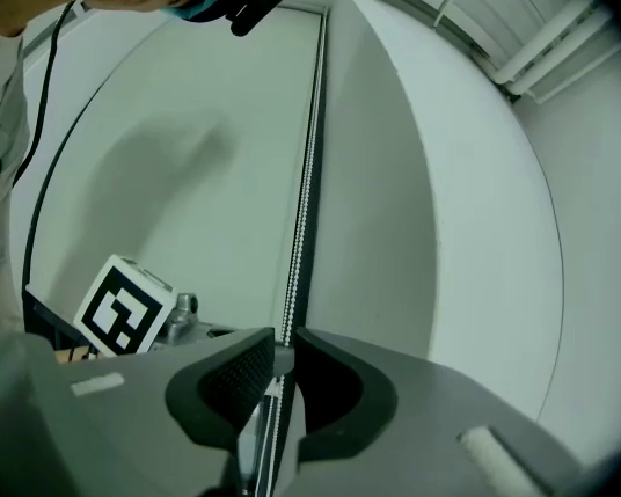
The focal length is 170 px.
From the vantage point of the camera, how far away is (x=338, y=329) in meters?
0.17

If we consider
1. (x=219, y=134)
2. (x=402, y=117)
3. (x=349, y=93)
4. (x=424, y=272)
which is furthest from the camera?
(x=219, y=134)

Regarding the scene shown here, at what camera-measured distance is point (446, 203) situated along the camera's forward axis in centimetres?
7.9

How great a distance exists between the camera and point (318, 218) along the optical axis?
1.013 feet

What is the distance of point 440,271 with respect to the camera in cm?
7.7

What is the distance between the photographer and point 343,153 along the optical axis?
22.8cm

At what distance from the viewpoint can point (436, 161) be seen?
86mm

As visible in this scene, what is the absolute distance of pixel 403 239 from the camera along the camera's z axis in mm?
106

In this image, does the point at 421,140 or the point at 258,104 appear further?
the point at 258,104

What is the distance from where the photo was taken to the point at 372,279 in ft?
0.43

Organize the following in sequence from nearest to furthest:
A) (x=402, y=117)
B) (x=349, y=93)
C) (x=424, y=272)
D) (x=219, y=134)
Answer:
1. (x=424, y=272)
2. (x=402, y=117)
3. (x=349, y=93)
4. (x=219, y=134)

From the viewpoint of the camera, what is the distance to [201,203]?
0.809 ft

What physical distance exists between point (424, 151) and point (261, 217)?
23.8cm

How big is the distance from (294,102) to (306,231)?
1.036 ft

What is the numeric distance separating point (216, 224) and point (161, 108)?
1.047 feet

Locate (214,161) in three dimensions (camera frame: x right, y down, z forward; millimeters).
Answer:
(-167, -156, 263)

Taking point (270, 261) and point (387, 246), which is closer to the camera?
point (387, 246)

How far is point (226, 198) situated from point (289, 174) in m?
0.12

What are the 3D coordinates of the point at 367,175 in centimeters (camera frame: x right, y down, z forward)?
(5.6, -7.0, 15.9)

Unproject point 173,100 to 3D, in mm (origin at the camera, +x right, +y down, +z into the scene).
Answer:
(-298, -339, 249)

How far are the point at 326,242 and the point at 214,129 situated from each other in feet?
1.00

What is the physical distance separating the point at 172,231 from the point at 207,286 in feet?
0.35
